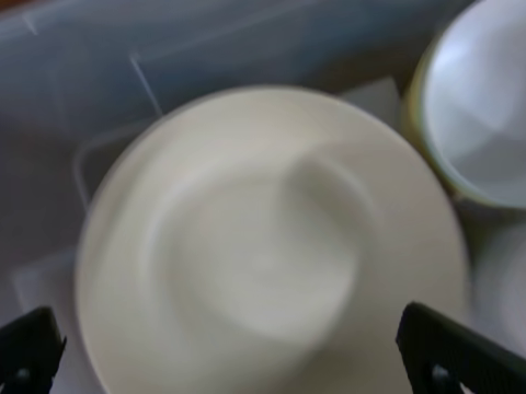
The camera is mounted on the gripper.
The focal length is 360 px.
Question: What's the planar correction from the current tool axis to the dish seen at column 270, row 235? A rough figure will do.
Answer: 2 cm right / 5 cm down

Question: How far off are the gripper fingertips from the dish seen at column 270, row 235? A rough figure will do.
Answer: 14 cm

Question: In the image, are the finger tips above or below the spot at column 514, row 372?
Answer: above

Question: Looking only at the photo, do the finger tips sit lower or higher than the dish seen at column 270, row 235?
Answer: lower

